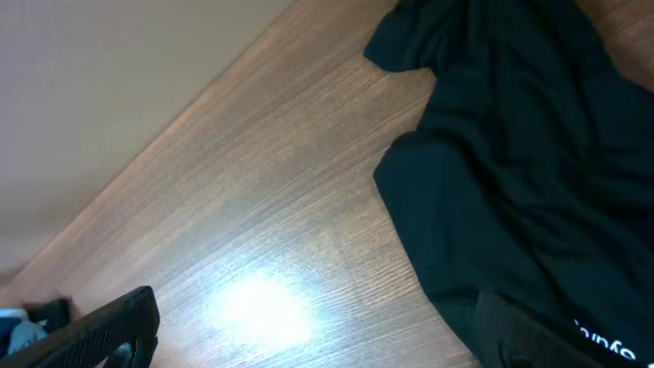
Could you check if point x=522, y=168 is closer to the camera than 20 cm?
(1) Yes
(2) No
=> 2
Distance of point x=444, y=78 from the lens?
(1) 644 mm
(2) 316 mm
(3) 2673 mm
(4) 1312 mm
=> 2
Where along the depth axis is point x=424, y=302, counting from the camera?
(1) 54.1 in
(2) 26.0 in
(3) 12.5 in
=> 3
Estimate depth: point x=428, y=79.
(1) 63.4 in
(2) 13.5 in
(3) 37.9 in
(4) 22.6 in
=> 2
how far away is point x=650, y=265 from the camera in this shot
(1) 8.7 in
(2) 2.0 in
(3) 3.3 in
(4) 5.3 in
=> 1
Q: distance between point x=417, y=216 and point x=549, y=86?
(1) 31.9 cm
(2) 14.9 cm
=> 2
